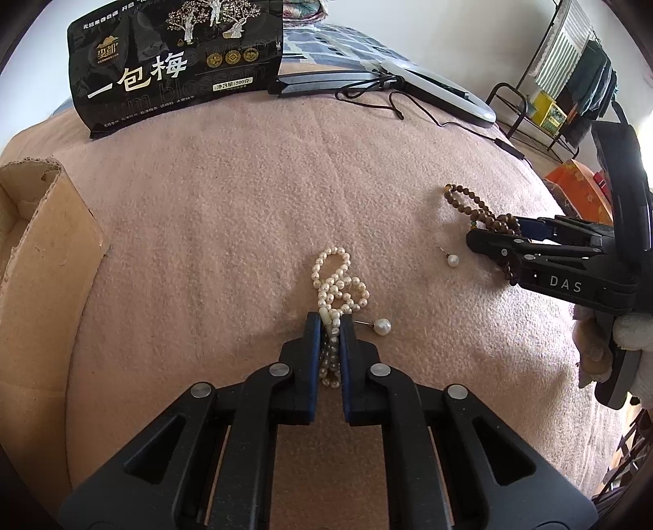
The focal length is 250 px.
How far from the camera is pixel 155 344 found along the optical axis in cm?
9.4

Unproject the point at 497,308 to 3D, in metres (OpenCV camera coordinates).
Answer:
(0.119, 0.036, 0.144)

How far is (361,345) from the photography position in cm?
9.0

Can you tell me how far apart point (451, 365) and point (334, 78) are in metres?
0.309

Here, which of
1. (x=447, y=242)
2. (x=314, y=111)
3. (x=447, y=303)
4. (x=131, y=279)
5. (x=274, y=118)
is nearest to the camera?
(x=131, y=279)

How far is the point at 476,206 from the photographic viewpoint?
0.649 ft

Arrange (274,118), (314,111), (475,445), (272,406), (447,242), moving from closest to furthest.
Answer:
(475,445) → (272,406) → (447,242) → (274,118) → (314,111)

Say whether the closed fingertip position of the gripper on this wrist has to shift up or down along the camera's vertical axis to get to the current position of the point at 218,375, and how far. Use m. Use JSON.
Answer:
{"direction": "down", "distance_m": 0.018}

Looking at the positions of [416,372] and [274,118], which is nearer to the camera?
[416,372]

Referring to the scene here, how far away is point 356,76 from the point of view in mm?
261

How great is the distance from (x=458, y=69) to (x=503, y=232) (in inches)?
74.70

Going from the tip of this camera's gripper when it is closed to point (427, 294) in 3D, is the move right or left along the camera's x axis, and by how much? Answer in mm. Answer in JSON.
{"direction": "right", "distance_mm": 59}

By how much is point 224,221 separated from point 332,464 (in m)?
0.140

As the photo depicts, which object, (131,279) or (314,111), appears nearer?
(131,279)

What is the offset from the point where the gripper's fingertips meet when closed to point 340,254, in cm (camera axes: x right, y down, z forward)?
(0.7, -3.6, 1.1)

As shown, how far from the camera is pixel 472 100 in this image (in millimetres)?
409

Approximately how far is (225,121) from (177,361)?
20.2 cm

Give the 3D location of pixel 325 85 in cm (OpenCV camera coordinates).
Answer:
(-0.3, -20.0, 24.4)

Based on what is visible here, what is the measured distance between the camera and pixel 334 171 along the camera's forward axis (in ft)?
0.588

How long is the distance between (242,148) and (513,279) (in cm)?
23.2

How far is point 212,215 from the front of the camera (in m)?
0.138

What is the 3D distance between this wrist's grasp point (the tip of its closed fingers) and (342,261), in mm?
34

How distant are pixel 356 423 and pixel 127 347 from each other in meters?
0.111

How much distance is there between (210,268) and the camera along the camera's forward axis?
121 millimetres

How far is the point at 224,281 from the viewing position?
0.120 m

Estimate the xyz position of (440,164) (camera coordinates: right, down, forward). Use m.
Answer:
(0.115, -0.094, 0.225)

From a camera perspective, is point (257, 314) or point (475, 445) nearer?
point (475, 445)
